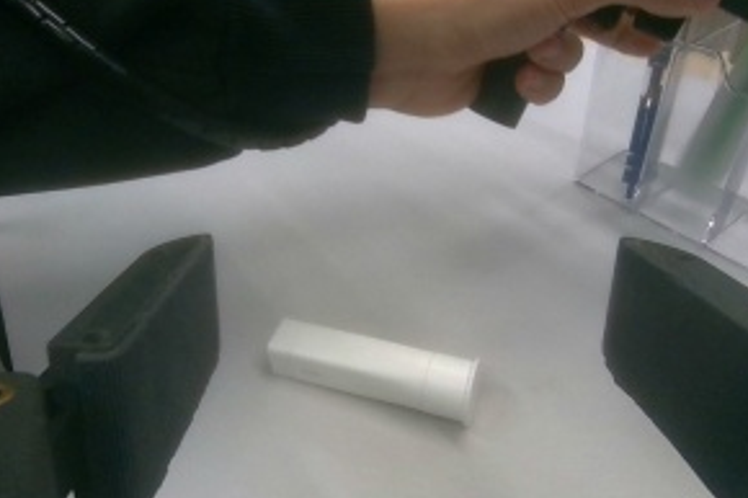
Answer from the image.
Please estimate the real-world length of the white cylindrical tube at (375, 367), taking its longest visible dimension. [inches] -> About 3 in.
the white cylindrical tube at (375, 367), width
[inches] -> 1 in wide.
